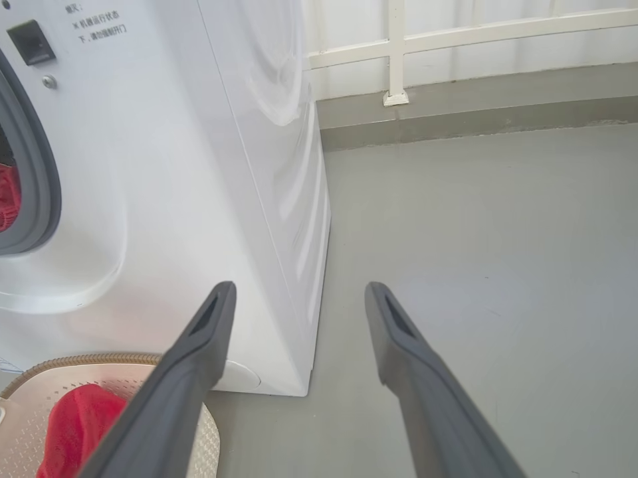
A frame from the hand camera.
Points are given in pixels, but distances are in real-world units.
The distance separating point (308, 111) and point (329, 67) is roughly 513 mm.
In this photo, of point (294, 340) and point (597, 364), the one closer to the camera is point (294, 340).
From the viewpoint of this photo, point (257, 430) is 407 mm away.
